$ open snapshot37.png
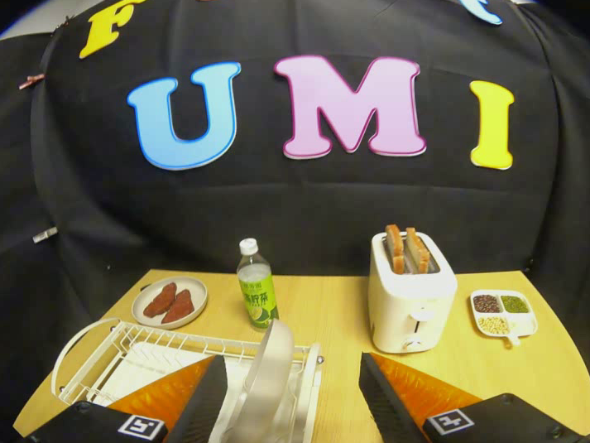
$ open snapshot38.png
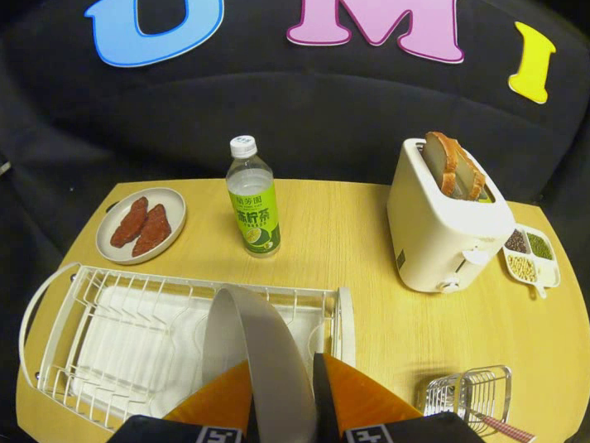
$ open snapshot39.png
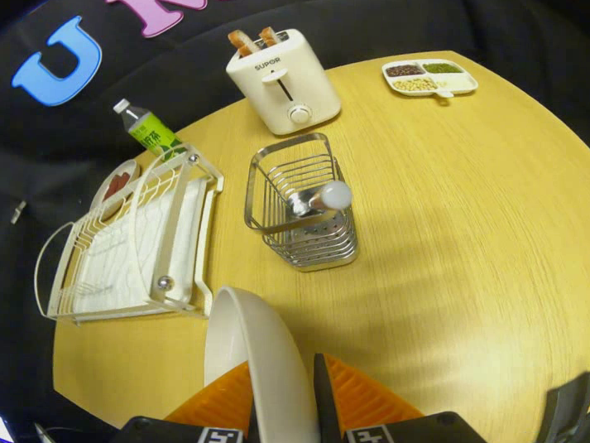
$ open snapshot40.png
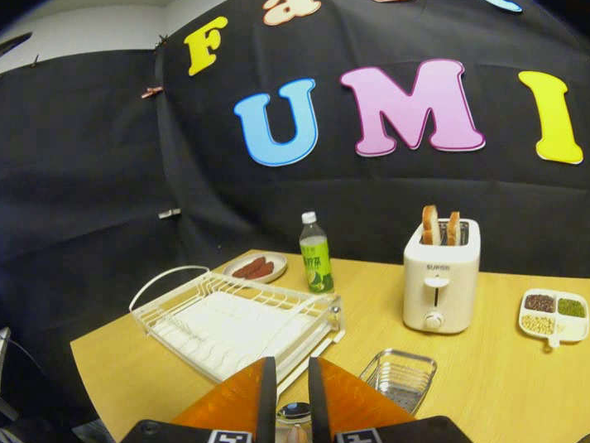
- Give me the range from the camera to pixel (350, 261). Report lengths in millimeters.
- 770 millimeters
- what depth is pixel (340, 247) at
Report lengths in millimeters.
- 835 millimeters
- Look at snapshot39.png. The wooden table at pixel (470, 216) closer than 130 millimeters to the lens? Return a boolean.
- false
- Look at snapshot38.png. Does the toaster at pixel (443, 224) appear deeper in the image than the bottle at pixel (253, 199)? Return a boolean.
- false
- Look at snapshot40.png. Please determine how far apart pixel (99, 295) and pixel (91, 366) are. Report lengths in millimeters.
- 558 millimeters
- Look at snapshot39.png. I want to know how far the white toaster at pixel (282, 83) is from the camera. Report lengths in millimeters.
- 330 millimeters
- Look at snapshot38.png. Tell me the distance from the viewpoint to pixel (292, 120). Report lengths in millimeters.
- 514 millimeters
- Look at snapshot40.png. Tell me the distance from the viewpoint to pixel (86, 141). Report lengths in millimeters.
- 810 millimeters
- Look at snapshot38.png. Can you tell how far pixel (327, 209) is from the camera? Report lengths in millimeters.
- 511 millimeters
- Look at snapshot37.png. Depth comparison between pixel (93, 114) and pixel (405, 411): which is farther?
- pixel (93, 114)
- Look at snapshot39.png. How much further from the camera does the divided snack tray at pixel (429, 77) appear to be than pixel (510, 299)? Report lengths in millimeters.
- 194 millimeters
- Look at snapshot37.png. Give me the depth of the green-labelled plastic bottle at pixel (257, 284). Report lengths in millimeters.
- 446 millimeters
